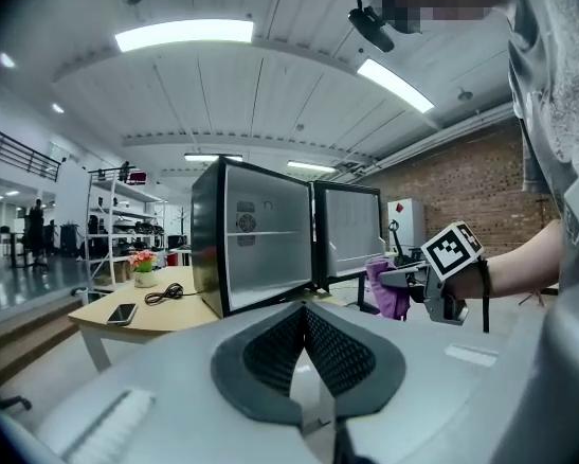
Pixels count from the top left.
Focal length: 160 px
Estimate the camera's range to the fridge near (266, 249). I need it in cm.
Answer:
roughly 72.2 cm
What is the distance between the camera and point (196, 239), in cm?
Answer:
roughly 56.7 cm
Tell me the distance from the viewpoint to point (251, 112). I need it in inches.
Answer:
roughly 82.4 in
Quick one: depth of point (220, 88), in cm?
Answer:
roughly 153.8 cm
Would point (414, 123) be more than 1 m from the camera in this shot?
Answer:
yes
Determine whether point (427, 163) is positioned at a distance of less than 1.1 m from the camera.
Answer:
no
